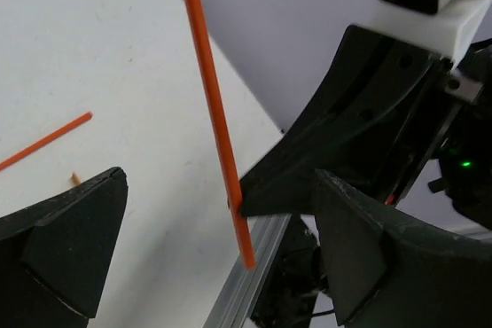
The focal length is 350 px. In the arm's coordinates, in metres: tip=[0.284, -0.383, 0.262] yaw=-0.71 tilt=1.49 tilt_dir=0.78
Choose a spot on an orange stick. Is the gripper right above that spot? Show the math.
Orange stick: pixel (83, 118)
Where the gripper would land: (23, 267)
Offset right in the image ≈ 0.012 m
Offset up in the image ≈ 0.164 m
Image right, in the arm's axes = (cos(yaw), sin(yaw)) = (cos(-0.71), sin(-0.71)) = (0.758, -0.652)
Image up, in the arm's axes = (-sin(yaw), cos(yaw)) = (0.652, 0.758)
Move = offset right × image right + offset up × image up = 0.012 × (0.758, -0.652) + 0.164 × (0.652, 0.758) = (0.116, 0.116) m
Target = tip + move = (0.284, -0.383) + (0.116, 0.116) = (0.400, -0.267) m
Length of the move = √(0.116² + 0.116²) = 0.164 m
Lined up (within 0.02 m)? 0.164 ≥ 0.02, so no
